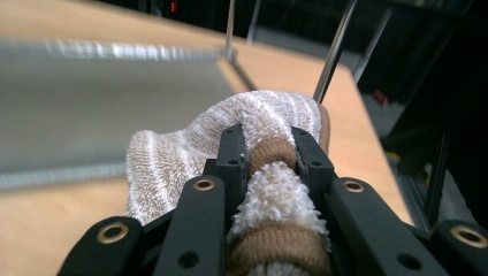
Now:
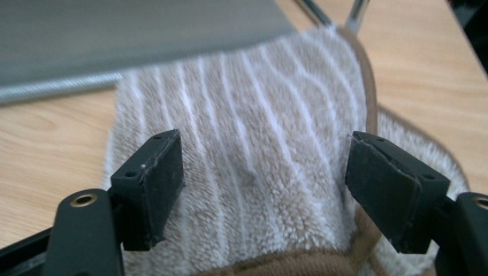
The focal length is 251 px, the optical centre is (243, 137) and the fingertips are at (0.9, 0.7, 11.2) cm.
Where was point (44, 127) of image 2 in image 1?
[58, 212]
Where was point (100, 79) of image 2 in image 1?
[108, 169]
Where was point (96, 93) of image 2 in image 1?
[103, 184]
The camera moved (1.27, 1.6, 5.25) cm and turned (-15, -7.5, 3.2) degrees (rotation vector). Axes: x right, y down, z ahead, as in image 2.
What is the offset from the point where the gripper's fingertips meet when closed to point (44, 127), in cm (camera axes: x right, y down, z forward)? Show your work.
In image 1: (58, 212)
Lens distortion: small
Without the rotation = (58, 212) rotated by (15, 7.5, -3.2) degrees = (113, 149)
Parallax in x = 113 - 44 = 69 px
Pixels from centre = 113 - 243 = -130 px
Depth = (focal length · move right - pixels from centre · move ahead) / parallax = (251 · 1.27 - (-130) · 5.25) / 69 = (318.77 - (-682.5)) / 69 = 1001.27 / 69 = 14.5 cm
Right of the camera = (x - centre x) · depth / focal length = (44 - 243) · 14.5 / 251 = -11.5 cm
Down from the camera = (y - centre y) · depth / focal length = (127 - 137) · 14.5 / 251 = -0.6 cm
From the fingertips = (right, down, depth) - fingertips = (-11.5, -0.6, 14.5) - (0.9, 0.7, 11.2) = (-12.4, -1.3, 3.3) cm
Between the fingers? no
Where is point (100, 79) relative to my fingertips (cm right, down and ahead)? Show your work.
In image 1: (108, 169)
Lens distortion: small
Without the rotation = (108, 169) rotated by (15, 7.5, -3.2) degrees = (148, 109)
Parallax in x = 148 - 100 = 48 px
Pixels from centre = 148 - 243 = -95 px
Depth = (focal length · move right - pixels from centre · move ahead) / parallax = (251 · 1.27 - (-95) · 5.25) / 48 = (318.77 - (-498.75)) / 48 = 817.52 / 48 = 17.0 cm
Right of the camera = (x - centre x) · depth / focal length = (100 - 243) · 17.0 / 251 = -9.7 cm
Down from the camera = (y - centre y) · depth / focal length = (79 - 137) · 17.0 / 251 = -3.9 cm
From the fingertips = (right, down, depth) - fingertips = (-9.7, -3.9, 17.0) - (0.9, 0.7, 11.2) = (-10.6, -4.6, 5.8) cm
Between the fingers? no
